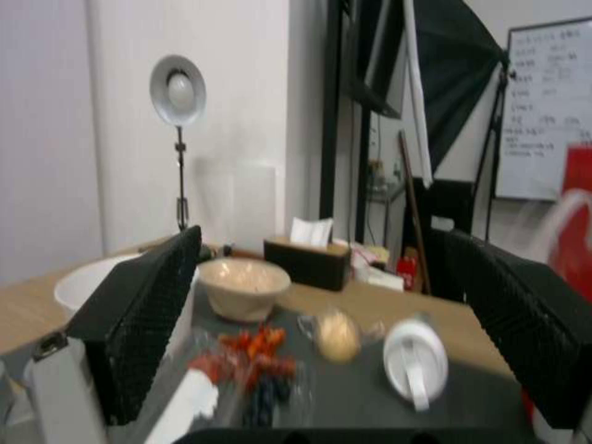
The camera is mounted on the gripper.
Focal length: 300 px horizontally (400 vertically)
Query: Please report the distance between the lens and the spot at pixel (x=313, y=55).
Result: around 39.1in
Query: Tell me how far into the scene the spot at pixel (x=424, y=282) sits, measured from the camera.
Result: around 105.4in
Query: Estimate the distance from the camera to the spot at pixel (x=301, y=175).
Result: around 39.6in
